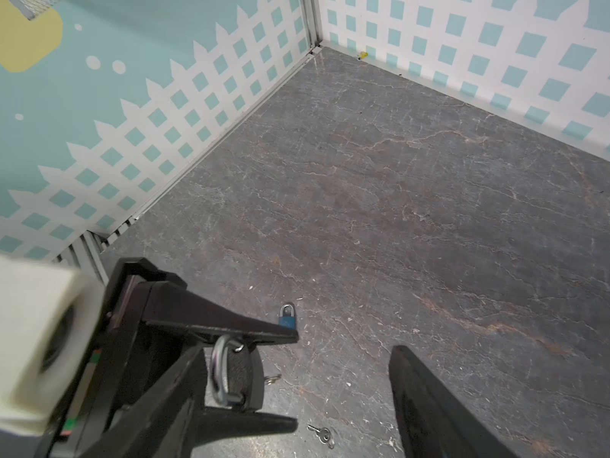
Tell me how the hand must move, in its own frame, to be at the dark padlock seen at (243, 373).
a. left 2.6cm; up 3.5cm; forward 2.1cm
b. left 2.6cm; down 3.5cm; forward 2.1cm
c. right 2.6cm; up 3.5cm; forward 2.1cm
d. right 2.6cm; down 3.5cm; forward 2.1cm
b
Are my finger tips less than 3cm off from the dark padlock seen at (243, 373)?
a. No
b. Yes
a
